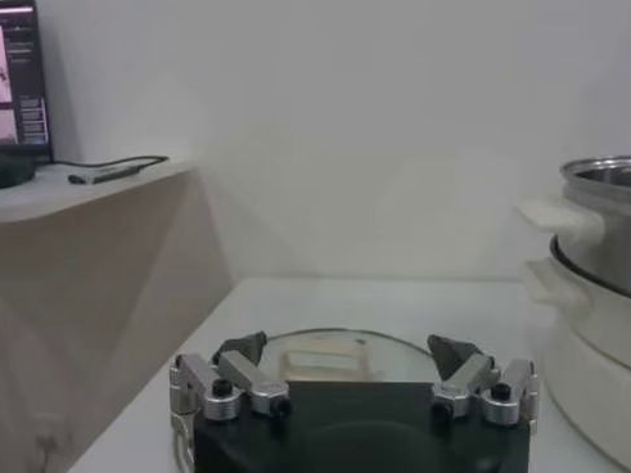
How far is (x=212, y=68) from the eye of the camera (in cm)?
67.4

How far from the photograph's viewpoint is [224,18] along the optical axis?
2.134ft

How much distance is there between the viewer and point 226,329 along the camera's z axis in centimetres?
58.1

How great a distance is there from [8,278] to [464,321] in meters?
0.876

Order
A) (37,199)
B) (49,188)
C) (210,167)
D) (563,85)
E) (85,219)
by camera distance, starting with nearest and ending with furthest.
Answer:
(37,199), (49,188), (563,85), (210,167), (85,219)

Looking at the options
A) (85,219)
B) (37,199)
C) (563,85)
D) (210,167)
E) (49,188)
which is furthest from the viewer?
(85,219)

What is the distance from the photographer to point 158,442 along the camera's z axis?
39.3cm

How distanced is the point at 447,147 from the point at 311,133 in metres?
0.212

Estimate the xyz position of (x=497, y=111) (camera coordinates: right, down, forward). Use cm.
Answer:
(26.9, -18.4, 61.0)

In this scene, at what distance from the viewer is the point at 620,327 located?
0.298 meters

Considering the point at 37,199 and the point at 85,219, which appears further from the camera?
the point at 85,219

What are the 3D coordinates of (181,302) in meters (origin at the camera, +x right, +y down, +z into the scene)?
(-0.252, 0.125, 0.811)

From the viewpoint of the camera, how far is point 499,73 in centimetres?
59.7

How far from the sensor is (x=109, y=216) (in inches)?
30.90

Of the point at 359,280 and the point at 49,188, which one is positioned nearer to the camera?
the point at 49,188

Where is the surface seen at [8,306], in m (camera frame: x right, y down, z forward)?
(-0.632, 0.144, 0.890)

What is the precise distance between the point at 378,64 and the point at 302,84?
11.9 centimetres

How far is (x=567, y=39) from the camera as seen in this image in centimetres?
57.0

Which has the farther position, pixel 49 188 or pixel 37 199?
pixel 49 188

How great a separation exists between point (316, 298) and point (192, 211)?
10.93 inches

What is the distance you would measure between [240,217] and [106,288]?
0.322 metres

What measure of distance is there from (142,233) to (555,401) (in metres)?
0.691

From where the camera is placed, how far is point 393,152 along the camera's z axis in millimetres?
655
